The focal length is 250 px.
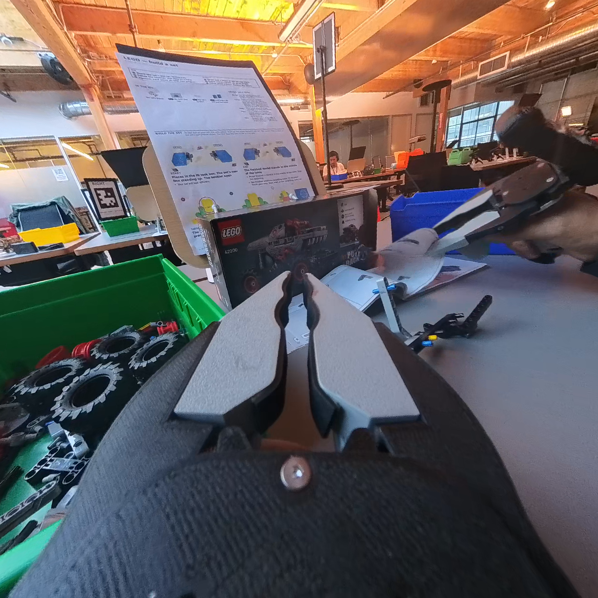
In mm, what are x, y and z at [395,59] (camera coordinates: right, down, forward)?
(1668, -4148, 4342)

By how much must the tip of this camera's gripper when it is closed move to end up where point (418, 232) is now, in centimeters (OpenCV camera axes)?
(18.4, -8.7, 23.5)

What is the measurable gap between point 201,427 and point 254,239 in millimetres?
309

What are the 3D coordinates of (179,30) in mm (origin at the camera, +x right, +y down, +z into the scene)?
(-1924, -4318, 4042)

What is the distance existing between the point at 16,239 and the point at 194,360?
2273 mm

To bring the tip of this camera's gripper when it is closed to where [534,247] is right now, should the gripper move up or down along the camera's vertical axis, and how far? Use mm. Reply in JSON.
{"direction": "up", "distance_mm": 51}

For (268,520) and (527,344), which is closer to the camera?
(268,520)

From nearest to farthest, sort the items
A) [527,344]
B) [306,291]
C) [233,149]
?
1. [306,291]
2. [527,344]
3. [233,149]

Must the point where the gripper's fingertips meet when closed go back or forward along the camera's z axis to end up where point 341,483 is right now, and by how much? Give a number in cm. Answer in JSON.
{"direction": "back", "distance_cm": 10.4}

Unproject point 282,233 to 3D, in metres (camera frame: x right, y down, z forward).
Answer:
(-0.024, -0.095, 0.365)

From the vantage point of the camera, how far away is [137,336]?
28.6 centimetres

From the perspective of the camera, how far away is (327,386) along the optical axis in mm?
71

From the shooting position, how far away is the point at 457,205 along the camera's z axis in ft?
1.494

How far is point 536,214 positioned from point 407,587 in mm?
395

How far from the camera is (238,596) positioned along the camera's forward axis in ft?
0.121

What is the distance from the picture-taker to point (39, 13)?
107.60 inches

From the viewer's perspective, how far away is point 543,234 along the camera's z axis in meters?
0.299

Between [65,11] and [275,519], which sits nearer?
[275,519]

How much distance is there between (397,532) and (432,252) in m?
0.390

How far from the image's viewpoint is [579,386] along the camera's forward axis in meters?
0.199

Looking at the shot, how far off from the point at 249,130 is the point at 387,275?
0.406 meters

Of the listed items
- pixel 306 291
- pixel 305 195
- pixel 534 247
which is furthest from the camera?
pixel 305 195

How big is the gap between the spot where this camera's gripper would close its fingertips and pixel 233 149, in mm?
451

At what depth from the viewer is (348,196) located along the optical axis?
1.335ft

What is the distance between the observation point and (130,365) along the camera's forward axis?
0.803 ft

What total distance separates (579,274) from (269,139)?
22.76 inches

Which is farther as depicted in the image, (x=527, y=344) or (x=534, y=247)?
(x=534, y=247)
